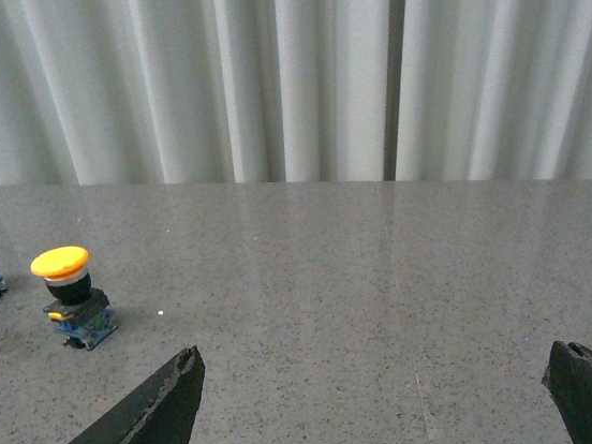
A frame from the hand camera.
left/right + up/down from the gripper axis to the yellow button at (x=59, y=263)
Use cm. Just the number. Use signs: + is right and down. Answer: -20.7, 8.8
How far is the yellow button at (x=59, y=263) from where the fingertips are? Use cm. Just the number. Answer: 29.7
